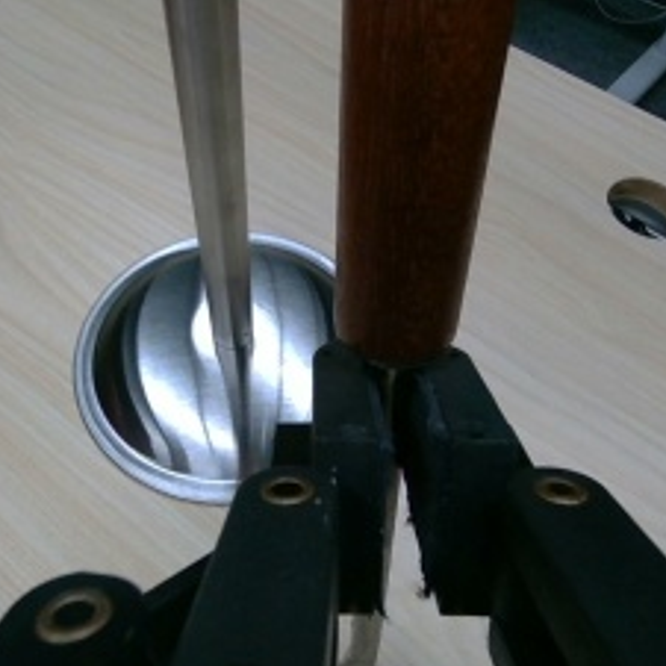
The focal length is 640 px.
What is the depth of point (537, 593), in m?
0.064
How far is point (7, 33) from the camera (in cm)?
41.9
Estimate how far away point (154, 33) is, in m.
0.428
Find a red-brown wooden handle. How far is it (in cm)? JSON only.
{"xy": [422, 42], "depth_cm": 6.6}
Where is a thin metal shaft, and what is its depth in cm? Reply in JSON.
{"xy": [210, 137], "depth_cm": 18.9}
